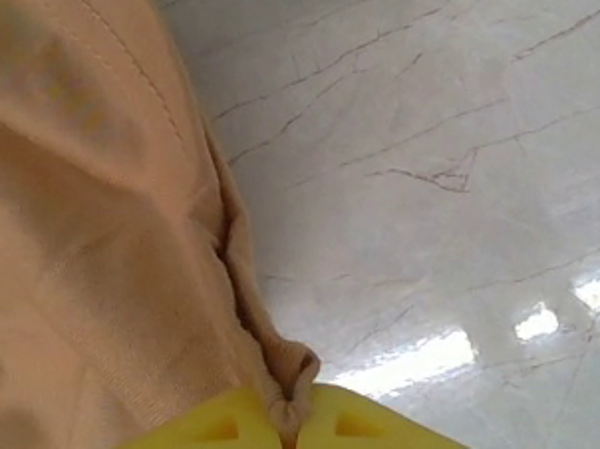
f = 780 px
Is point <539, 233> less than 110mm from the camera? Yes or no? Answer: No.
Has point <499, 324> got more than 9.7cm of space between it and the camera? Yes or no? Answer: Yes.
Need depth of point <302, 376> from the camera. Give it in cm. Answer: It's about 9.4cm away.
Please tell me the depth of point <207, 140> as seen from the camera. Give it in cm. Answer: 16.3cm, roughly.
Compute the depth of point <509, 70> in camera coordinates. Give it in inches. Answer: Point <509, 70> sits about 6.5in away.
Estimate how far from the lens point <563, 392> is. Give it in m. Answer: 0.189m or so.
